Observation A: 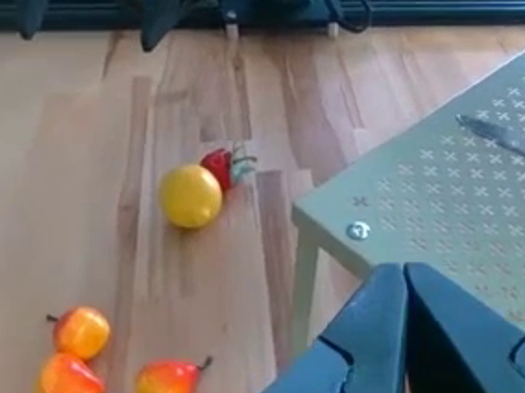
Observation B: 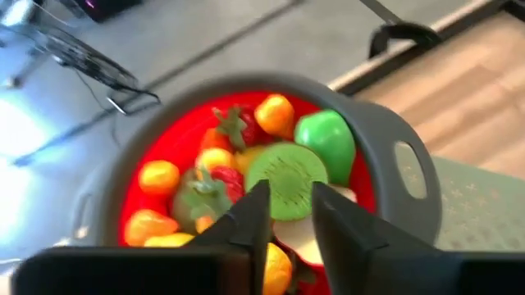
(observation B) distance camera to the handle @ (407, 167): 15.1 cm
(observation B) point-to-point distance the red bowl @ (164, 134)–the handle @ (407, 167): 18.3 cm
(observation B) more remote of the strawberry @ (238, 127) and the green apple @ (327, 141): the strawberry
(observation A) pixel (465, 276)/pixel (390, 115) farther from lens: pixel (390, 115)
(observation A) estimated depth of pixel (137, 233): 44.8 cm
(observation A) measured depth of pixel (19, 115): 53.9 cm
